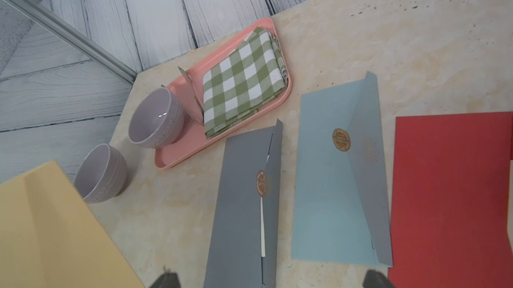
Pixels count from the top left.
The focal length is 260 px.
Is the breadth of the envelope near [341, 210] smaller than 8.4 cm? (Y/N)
N
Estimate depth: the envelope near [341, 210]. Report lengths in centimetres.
30.1 cm
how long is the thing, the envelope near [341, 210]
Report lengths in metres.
0.212 m
